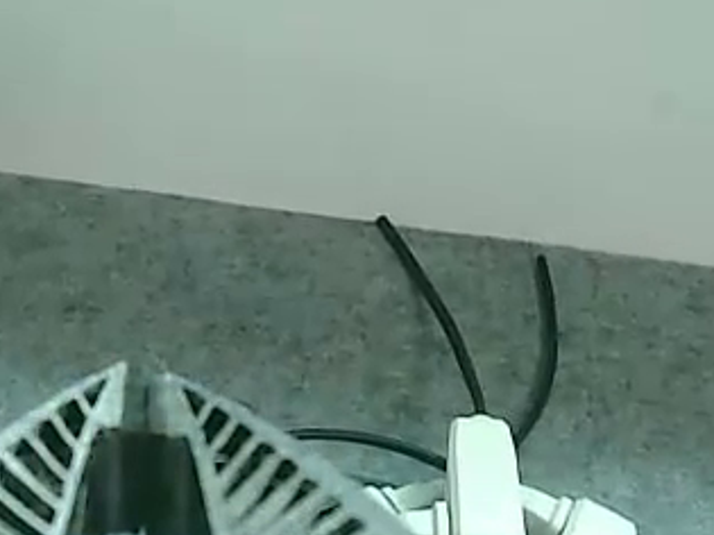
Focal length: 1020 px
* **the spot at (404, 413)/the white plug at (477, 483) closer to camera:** the white plug at (477, 483)
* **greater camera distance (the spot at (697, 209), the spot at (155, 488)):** the spot at (697, 209)
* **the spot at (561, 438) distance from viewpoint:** 0.404 m
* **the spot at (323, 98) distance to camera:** 0.413 m
